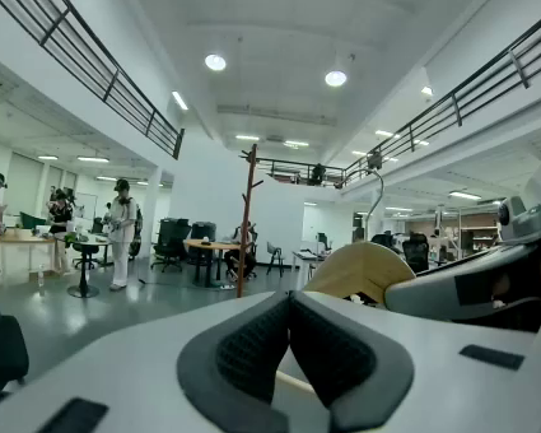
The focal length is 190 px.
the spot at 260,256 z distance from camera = 19.3ft
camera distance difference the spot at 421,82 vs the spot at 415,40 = 3.6ft
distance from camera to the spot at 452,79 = 7.6ft
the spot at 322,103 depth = 21.8ft
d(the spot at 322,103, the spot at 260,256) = 20.3ft
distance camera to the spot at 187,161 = 18.8ft
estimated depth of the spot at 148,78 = 13.1ft
